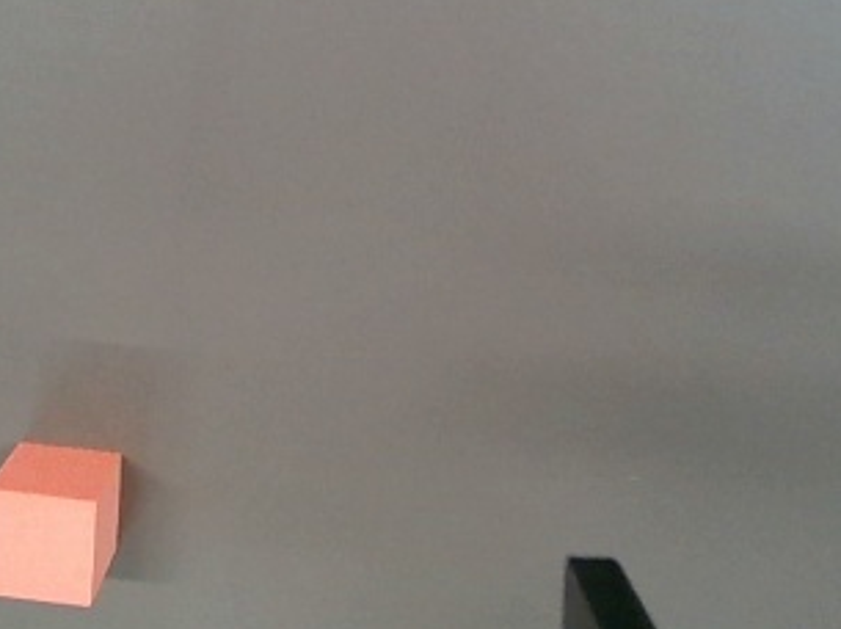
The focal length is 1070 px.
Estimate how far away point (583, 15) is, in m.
0.555
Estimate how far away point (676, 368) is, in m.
0.594
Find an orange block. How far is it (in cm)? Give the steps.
Position in the image: (53, 528)
Opposite edges: (43, 603), (58, 444)
Span in the image = √((58 − 43)² + (603 − 444)²) = 160 px
Physical span ≈ 8.5 cm
Distance = focal length × physical span ÷ span in the image = 1070 × 8.5 ÷ 160 = 56.8 cm
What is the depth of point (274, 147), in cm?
57.4
